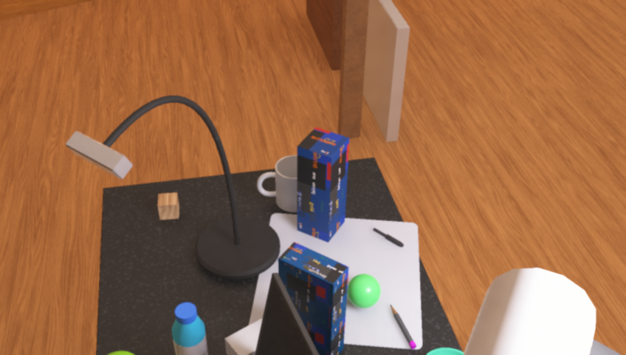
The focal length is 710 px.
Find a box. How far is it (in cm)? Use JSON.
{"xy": [322, 183], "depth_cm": 122.6}
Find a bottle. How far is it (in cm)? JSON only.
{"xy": [189, 331], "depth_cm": 100.9}
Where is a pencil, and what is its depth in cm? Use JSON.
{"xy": [403, 328], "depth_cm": 113.6}
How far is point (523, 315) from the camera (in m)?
0.636
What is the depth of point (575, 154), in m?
2.981
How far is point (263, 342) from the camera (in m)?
1.015
